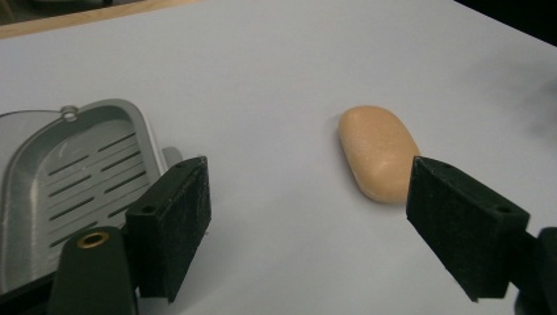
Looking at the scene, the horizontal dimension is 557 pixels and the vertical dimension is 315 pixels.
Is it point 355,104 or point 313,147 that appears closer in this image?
point 313,147

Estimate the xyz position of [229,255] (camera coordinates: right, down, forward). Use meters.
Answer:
(-0.031, 0.061, 0.179)

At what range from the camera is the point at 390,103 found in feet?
0.930

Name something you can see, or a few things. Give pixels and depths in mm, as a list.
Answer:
- soap (380, 152): 209 mm
- dish (72, 171): 173 mm

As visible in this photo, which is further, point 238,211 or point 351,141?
point 351,141

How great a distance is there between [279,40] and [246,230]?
244 mm

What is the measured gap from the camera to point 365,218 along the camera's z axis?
20.2 cm

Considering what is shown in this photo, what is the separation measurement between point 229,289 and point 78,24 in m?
0.362

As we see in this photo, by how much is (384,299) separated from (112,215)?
0.163 m

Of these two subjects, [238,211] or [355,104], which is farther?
[355,104]

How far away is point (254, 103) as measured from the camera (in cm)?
26.8

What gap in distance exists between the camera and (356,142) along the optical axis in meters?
0.219

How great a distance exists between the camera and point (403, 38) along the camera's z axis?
0.368m

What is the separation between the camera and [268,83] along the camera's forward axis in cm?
28.8

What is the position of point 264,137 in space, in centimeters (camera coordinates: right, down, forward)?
(-1.2, -1.8, 24.3)

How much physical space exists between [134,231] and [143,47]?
304 mm

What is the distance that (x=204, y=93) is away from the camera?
27.2 cm

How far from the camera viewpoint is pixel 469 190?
0.074m
